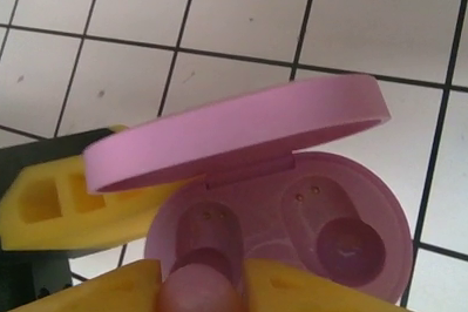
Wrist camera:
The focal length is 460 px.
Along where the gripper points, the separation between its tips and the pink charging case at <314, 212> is 1.6cm.
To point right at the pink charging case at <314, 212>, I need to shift 2.5cm to the right and 0.5cm up.
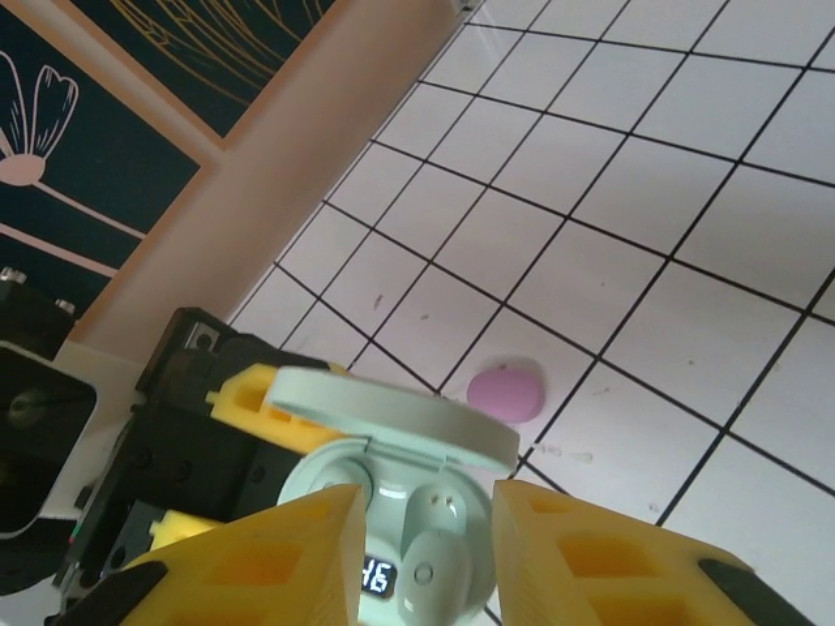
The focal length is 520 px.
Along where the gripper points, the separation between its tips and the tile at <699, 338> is 26.3cm.
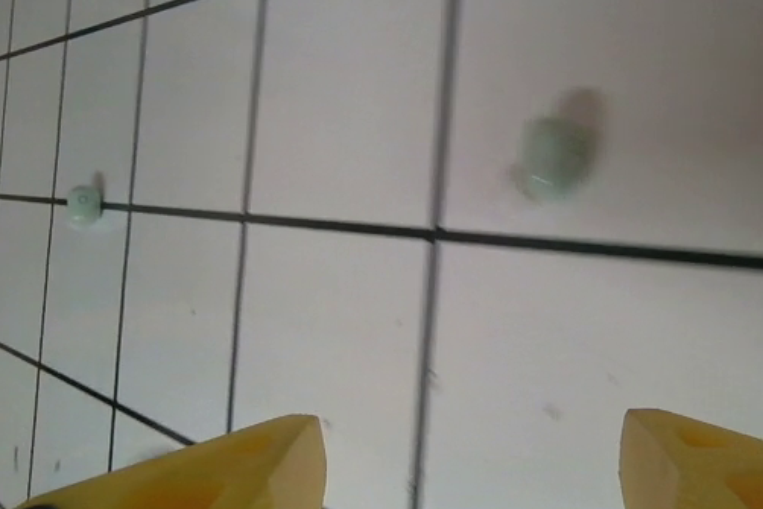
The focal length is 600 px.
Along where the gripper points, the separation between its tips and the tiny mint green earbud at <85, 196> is 22.1cm.
